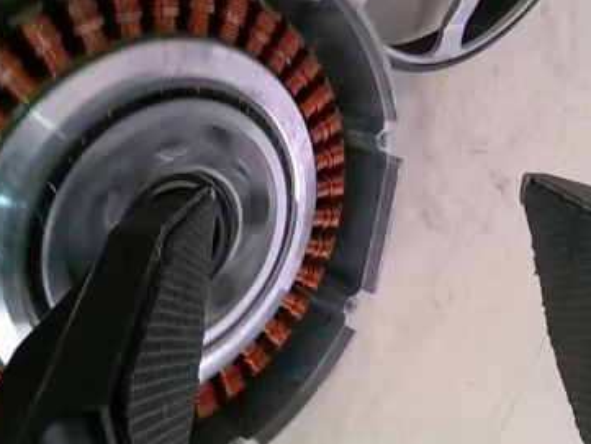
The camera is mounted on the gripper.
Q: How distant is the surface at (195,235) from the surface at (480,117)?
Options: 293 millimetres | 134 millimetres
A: 134 millimetres
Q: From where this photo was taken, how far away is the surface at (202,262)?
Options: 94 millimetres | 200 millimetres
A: 94 millimetres
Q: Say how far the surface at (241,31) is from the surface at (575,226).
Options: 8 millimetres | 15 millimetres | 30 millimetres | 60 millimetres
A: 60 millimetres
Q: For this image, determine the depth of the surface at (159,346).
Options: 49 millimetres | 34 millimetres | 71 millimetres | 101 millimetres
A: 71 millimetres
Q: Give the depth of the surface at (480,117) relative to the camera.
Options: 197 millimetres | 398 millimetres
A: 197 millimetres
